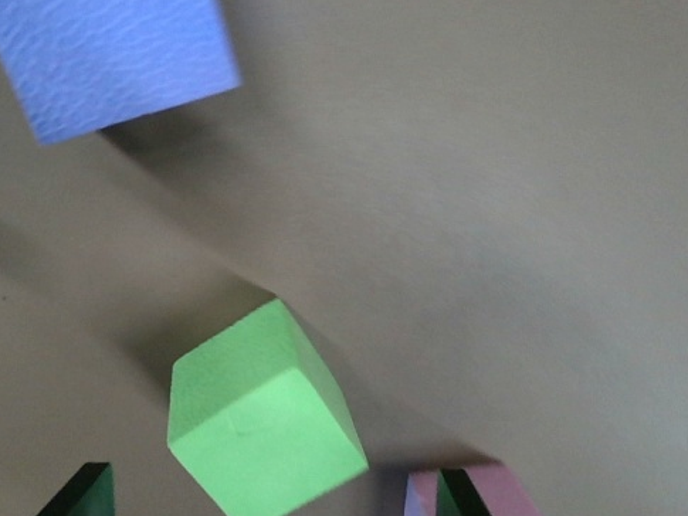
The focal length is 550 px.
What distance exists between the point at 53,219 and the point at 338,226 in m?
0.121

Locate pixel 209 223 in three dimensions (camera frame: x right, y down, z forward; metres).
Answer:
(-0.058, -0.015, 0.235)

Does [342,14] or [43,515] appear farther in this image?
[342,14]

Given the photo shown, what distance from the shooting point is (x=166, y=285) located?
0.791ft

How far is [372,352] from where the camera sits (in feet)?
0.905

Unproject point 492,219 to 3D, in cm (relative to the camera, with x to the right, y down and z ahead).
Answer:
(6.9, -1.8, 26.4)

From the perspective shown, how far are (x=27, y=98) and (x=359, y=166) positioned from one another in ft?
0.433

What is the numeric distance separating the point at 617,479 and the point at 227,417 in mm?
273

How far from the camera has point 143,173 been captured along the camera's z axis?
222 mm

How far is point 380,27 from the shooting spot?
0.730ft

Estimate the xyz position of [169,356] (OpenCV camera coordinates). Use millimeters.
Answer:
(-83, 47, 253)

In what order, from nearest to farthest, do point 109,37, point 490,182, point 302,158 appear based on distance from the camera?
point 109,37 < point 302,158 < point 490,182

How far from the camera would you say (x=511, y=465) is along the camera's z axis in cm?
32.4

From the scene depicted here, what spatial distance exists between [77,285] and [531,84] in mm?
215

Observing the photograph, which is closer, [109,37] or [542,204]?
[109,37]

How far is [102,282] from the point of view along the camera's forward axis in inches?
9.21

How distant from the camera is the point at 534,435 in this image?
31.9 cm

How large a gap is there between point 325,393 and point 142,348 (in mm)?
91

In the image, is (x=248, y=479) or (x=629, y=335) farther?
(x=629, y=335)

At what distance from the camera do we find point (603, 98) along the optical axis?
10.00 inches

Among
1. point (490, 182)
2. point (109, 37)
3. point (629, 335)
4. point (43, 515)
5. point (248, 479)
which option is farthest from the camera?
point (629, 335)

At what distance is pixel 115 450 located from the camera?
265 millimetres

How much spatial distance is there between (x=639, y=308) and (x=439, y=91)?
0.545 ft
